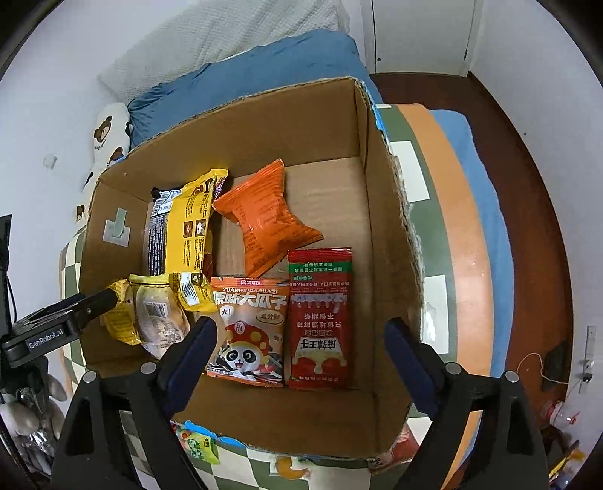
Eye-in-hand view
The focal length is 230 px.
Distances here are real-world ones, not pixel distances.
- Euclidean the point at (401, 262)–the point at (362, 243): 94 millimetres
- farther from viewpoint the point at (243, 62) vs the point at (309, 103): the point at (243, 62)
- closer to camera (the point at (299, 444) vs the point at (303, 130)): the point at (299, 444)
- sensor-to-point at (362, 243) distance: 215 millimetres
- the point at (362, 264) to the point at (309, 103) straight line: 150 millimetres
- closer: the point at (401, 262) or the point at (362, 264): the point at (401, 262)
